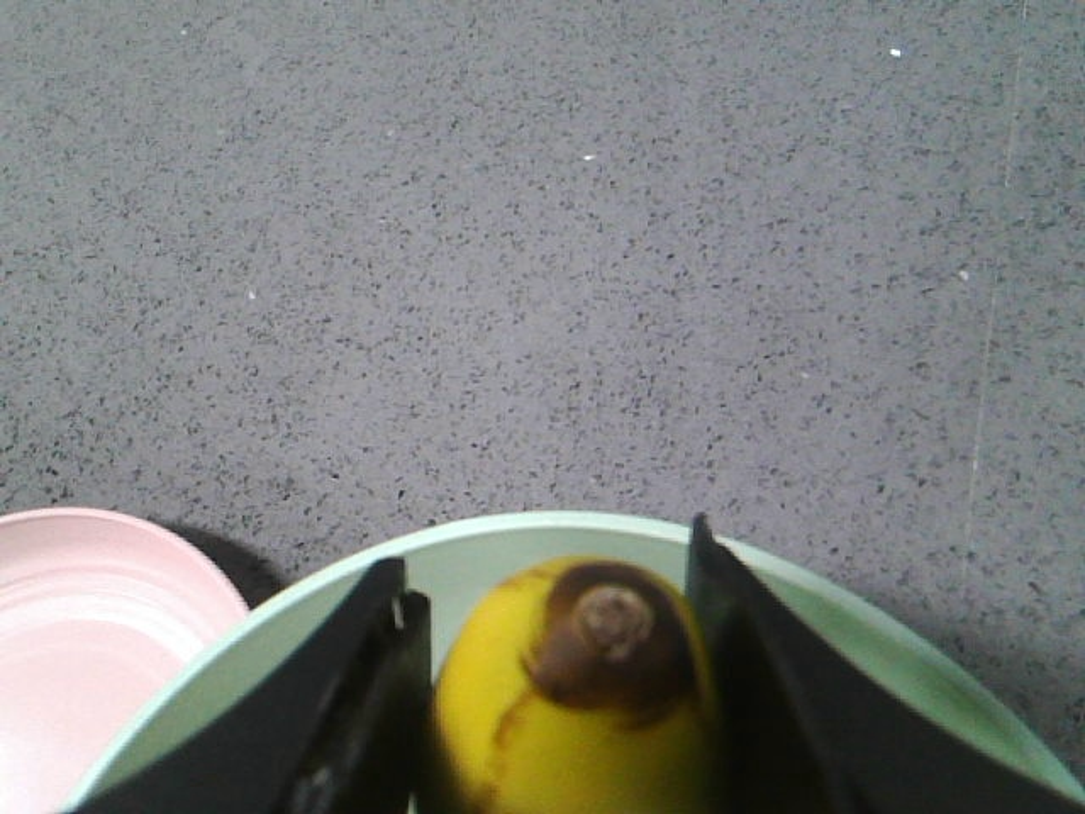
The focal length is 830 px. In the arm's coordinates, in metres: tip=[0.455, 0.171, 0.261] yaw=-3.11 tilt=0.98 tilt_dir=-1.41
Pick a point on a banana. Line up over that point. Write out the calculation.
Banana: pixel (573, 699)
Spot straight below the gripper: (661, 790)
Offset right in the image ≈ 0.007 m (measured parallel to the ground, though from here the point appears left of the landing spot)
Offset up in the image ≈ -0.019 m (measured parallel to the ground, though from here the point appears above the landing spot)
Image right, in the arm's axes = (cos(yaw), sin(yaw)) = (cos(-3.11), sin(-3.11)) = (-1.000, -0.032)
Image up, in the arm's axes = (-sin(yaw), cos(yaw)) = (0.032, -1.000)
Move = offset right × image right + offset up × image up = 0.007 × (-1.000, -0.032) + (-0.019) × (0.032, -1.000) = (-0.008, 0.019) m
Goal = tip + move = (0.455, 0.171) + (-0.008, 0.019) = (0.447, 0.190) m
Distance to move = √((-0.008)² + 0.019²) = 0.021 m
Already lined up (within 0.02 m)? 0.021 ≥ 0.02, so no
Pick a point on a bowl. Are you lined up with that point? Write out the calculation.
Bowl: pixel (458, 560)
Spot straight below the gripper: (661, 790)
Offset right in the image ≈ -0.029 m
Offset up in the image ≈ 0.029 m
Image right, in the arm's axes = (cos(yaw), sin(yaw)) = (cos(-3.11), sin(-3.11)) = (-1.000, -0.032)
Image up, in the arm's axes = (-sin(yaw), cos(yaw)) = (0.032, -1.000)
Move = offset right × image right + offset up × image up = -0.029 × (-1.000, -0.032) + 0.029 × (0.032, -1.000) = (0.030, -0.028) m
Goal = tip + move = (0.455, 0.171) + (0.030, -0.028) = (0.485, 0.143) m
Distance to move = √(0.030² + (-0.028)²) = 0.041 m
Lined up (within 0.02 m)? 0.041 ≥ 0.02, so no
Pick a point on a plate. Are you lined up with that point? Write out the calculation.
Plate: pixel (111, 602)
Spot straight below the gripper: (661, 790)
Offset right in the image ≈ -0.173 m
Offset up in the image ≈ 0.061 m
Image right, in the arm's axes = (cos(yaw), sin(yaw)) = (cos(-3.11), sin(-3.11)) = (-1.000, -0.032)
Image up, in the arm's axes = (-sin(yaw), cos(yaw)) = (0.032, -1.000)
Move = offset right × image right + offset up × image up = -0.173 × (-1.000, -0.032) + 0.061 × (0.032, -1.000) = (0.175, -0.055) m
Goal = tip + move = (0.455, 0.171) + (0.175, -0.055) = (0.630, 0.116) m
Distance to move = √(0.175² + (-0.055)²) = 0.183 m
Lined up (within 0.02 m)? 0.183 ≥ 0.02, so no
